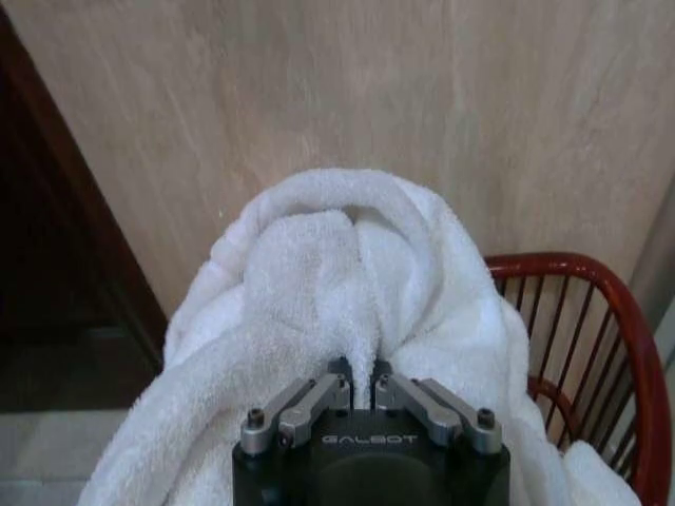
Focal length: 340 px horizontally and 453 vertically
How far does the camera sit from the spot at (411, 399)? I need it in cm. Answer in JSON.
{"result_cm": 14.7}
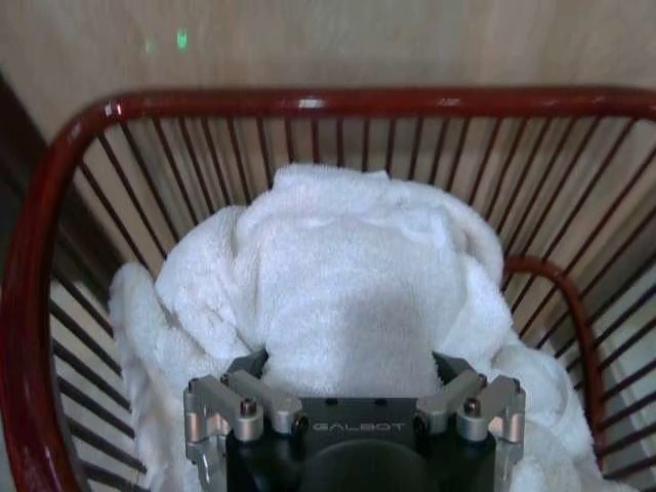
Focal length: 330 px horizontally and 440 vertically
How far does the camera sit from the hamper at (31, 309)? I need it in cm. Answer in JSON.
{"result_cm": 14.7}
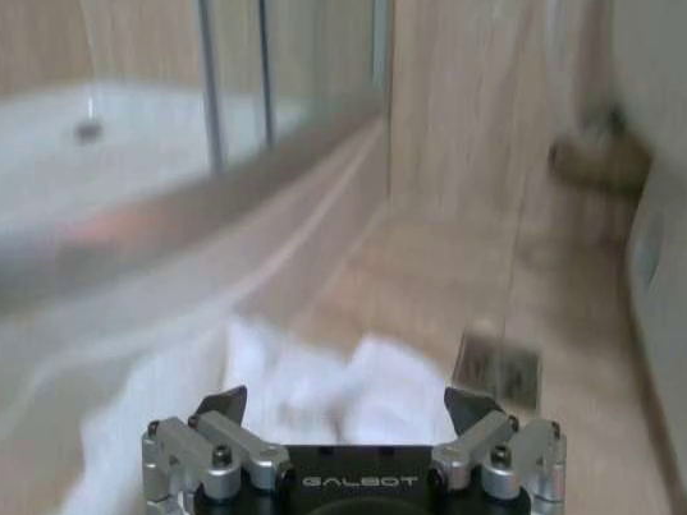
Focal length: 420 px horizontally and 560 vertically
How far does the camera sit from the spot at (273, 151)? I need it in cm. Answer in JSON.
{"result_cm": 54.0}
